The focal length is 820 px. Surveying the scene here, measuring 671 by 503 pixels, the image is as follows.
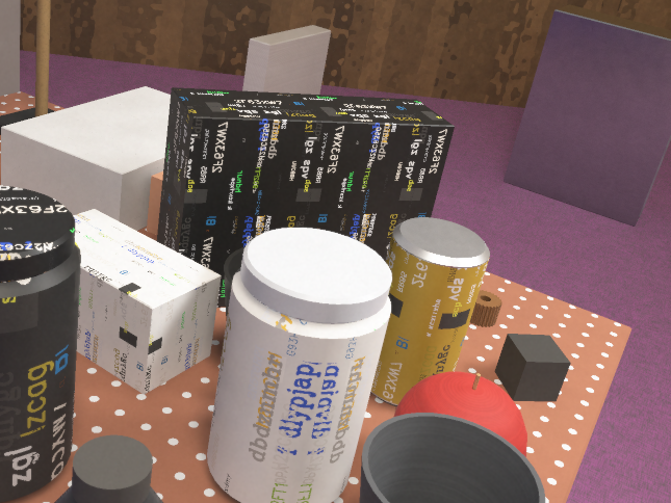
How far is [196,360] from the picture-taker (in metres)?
0.57

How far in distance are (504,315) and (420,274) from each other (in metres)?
0.22

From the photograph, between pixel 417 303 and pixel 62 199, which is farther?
pixel 62 199

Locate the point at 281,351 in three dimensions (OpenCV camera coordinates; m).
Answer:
(-0.027, 0.050, 0.409)

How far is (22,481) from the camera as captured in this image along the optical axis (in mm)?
428

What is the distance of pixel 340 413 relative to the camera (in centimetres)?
43.4

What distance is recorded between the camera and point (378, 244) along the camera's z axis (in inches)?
26.67

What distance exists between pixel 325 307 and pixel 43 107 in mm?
588

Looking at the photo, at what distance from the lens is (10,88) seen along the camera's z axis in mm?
2726

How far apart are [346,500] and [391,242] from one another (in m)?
0.17

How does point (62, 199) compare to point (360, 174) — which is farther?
point (62, 199)

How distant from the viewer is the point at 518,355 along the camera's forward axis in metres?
0.60

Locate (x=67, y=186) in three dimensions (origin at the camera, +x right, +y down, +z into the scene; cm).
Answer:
(-23.5, -5.7, 71.1)

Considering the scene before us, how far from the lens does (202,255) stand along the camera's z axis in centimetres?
61.4

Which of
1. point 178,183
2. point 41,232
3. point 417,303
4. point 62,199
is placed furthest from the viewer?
point 62,199

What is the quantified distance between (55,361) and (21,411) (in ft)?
0.10

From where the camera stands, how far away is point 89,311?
0.54 meters
